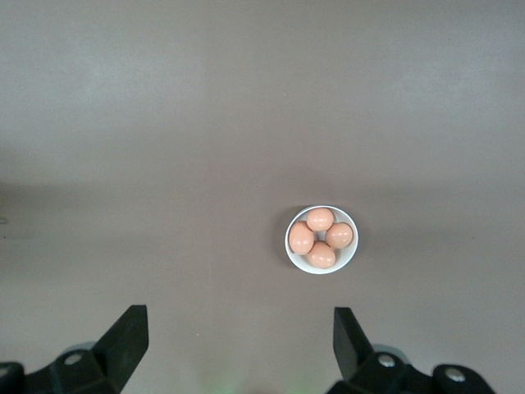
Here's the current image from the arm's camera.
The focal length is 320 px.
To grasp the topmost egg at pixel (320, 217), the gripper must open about 4.2 centimetres.
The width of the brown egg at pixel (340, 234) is 3.9 centimetres.
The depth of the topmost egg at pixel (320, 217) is 50.5 centimetres.
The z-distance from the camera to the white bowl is 52.9 centimetres.
